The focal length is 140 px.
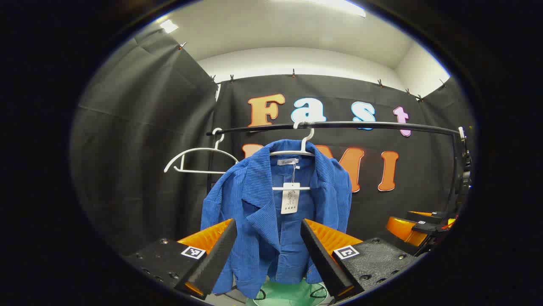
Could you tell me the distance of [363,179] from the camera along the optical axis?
0.693 metres

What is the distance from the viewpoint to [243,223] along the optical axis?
0.242m

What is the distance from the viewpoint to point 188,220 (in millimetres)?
680

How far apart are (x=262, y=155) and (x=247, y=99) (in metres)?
0.870

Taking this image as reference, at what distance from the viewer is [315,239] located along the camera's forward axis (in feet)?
0.300

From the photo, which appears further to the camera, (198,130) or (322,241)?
(198,130)

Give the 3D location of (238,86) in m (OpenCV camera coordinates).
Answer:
(-0.285, -0.684, 1.013)

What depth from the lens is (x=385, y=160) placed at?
63.2cm

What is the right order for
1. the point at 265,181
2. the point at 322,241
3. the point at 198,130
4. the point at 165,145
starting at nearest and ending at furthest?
1. the point at 322,241
2. the point at 265,181
3. the point at 165,145
4. the point at 198,130

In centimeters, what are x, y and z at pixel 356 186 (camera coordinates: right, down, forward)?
(51.8, 21.4, 68.5)

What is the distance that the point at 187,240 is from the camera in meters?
0.075

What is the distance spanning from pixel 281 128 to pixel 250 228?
28.6cm

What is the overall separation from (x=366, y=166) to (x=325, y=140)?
0.324 m

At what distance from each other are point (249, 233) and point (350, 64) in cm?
142.4

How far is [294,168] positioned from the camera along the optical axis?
12.60 inches

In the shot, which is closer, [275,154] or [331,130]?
[275,154]

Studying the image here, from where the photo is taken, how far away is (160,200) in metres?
0.503
